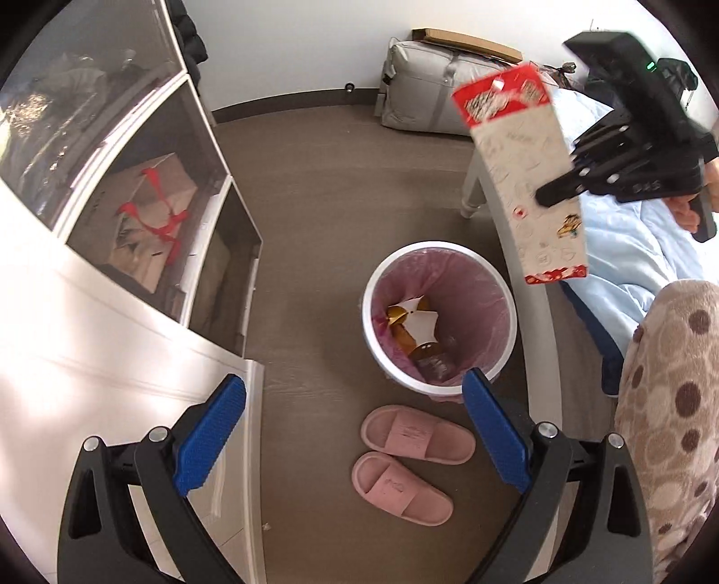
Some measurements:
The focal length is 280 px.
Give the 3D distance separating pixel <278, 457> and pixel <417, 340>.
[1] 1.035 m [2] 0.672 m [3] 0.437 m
[3] 0.437 m
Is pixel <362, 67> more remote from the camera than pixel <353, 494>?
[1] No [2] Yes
[2] Yes
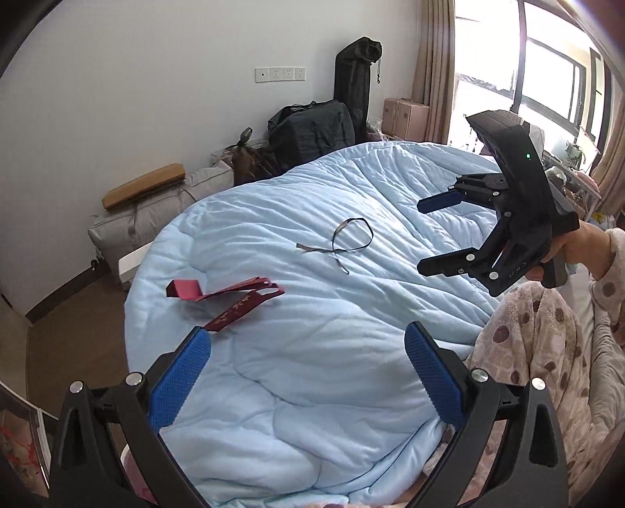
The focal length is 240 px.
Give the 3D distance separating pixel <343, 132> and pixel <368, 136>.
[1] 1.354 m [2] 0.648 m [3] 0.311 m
[3] 0.311 m
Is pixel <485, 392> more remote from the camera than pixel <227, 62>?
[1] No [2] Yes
[1] No
